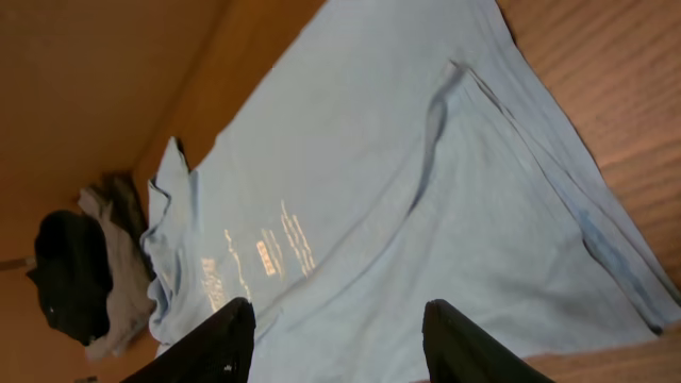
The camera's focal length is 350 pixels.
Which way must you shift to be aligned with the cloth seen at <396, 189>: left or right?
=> right
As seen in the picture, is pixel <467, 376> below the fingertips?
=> yes
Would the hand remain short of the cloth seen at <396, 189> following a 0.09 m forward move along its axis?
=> yes
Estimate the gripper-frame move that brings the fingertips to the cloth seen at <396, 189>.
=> right 0.048 m; down 0.048 m; forward 0.190 m
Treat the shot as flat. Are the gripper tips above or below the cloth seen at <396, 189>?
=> below
